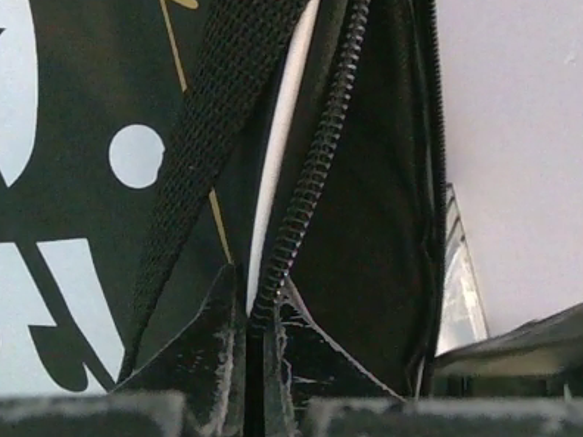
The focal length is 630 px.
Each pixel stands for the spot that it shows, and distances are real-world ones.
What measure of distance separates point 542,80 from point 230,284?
2.147 ft

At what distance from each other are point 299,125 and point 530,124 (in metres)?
0.67

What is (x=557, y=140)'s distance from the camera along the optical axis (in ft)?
2.36

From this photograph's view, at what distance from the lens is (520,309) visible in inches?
34.01

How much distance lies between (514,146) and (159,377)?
0.72m

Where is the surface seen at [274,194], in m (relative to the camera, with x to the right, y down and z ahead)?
(-0.003, -0.004, 0.112)

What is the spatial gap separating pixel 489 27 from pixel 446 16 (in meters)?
0.05

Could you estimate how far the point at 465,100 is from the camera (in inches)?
28.95

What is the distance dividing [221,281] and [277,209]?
0.89 inches

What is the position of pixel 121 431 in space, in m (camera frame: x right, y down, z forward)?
(-0.009, 0.011, 0.033)

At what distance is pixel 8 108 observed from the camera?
18.3 cm

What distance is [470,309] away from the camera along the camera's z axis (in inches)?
32.81

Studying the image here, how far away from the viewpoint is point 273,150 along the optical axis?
11.0 centimetres

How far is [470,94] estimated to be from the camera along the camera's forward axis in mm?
730

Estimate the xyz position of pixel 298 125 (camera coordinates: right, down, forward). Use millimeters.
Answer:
(1, -16, 112)

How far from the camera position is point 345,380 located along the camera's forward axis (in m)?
0.09

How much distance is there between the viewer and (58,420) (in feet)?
0.11
